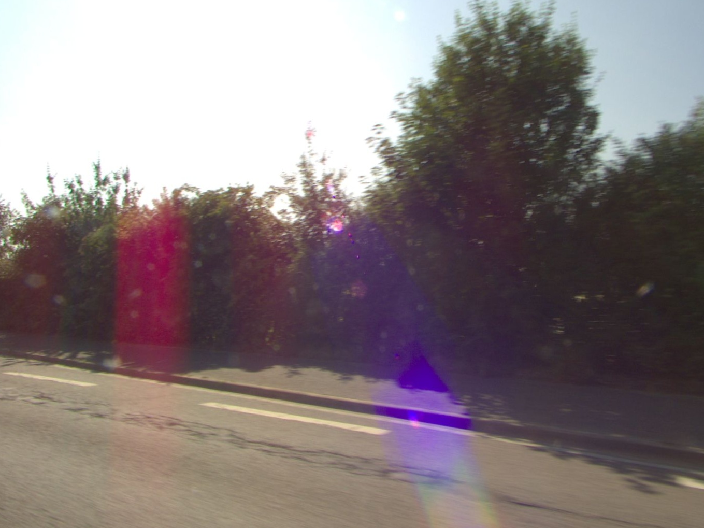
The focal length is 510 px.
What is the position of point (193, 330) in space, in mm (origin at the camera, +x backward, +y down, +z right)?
(-14093, 1779, -4357)

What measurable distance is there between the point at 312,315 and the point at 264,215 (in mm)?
4373

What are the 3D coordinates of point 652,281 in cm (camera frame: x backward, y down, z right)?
(-755, 25, 455)

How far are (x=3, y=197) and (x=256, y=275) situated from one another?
18919 millimetres

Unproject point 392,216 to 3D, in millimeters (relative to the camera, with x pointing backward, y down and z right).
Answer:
(-9684, -855, 776)

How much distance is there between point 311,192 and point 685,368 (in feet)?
28.9

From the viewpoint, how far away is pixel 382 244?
10423 mm

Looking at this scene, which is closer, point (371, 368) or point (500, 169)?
point (500, 169)

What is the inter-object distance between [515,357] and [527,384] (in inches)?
40.7

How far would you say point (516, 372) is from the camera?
8.50 meters

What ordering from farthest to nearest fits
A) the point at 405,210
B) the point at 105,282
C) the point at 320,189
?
the point at 105,282, the point at 320,189, the point at 405,210

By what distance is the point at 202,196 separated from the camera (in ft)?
49.1

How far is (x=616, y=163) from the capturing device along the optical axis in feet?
27.1

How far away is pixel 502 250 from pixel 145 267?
1077 cm

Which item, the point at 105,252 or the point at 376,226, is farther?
the point at 105,252

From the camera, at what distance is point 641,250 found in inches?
296

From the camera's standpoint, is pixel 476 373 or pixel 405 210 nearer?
pixel 476 373

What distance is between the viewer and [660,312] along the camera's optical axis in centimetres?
732

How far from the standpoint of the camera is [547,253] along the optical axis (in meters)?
8.52

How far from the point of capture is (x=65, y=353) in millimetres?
13049

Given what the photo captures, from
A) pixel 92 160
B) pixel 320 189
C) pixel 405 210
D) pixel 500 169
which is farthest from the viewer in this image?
pixel 92 160

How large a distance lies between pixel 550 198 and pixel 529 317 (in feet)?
7.11

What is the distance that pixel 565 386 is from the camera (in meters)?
7.76
